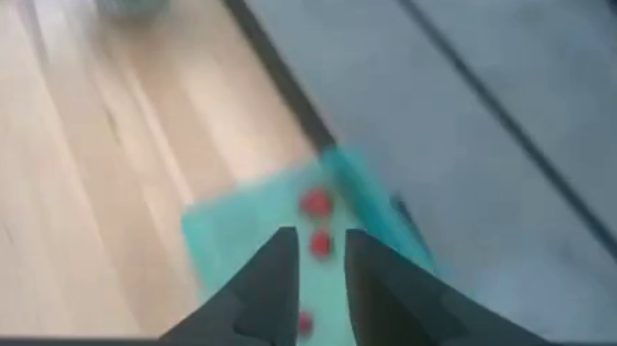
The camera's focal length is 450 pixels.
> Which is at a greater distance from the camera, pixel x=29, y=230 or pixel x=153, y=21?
Pixel x=153, y=21.
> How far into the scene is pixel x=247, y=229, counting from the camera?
44.4 cm.
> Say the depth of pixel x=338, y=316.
42.5 cm.
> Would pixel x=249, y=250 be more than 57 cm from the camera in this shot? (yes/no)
No.
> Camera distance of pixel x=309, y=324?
41.3 cm.
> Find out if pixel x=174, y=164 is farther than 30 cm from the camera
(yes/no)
Yes.
